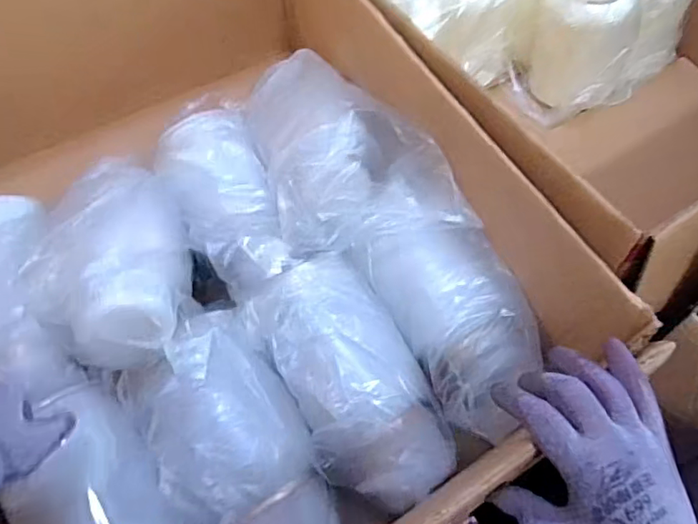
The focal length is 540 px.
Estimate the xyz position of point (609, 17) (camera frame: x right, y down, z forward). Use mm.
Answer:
(345, -323, 661)

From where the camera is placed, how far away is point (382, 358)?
1.753 ft

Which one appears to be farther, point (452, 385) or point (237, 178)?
point (237, 178)

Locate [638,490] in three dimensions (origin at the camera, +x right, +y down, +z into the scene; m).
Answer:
(0.174, 0.135, 0.330)

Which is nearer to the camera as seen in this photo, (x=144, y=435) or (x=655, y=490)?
(x=655, y=490)

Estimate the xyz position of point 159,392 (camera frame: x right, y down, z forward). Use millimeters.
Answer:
(-167, 113, 523)

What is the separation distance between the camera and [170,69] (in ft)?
2.42

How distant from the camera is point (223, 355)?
1.773ft

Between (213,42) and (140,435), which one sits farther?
(213,42)

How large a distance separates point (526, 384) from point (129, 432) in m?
0.35

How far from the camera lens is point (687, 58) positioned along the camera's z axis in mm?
812

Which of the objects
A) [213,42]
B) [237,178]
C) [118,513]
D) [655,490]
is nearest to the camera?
[655,490]

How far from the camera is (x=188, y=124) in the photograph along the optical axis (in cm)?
65.2

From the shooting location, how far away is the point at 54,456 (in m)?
0.51

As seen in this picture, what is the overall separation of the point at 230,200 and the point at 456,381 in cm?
29.6

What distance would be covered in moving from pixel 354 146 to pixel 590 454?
33.5cm

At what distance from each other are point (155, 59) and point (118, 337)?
41.1 centimetres

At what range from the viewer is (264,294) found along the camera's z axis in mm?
563

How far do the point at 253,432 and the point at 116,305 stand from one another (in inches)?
6.34

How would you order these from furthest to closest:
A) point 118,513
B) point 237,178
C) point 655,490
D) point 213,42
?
point 213,42, point 237,178, point 118,513, point 655,490

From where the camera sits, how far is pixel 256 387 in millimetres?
532

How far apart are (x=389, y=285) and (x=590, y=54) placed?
44.4 cm

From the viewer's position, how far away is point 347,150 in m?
0.53
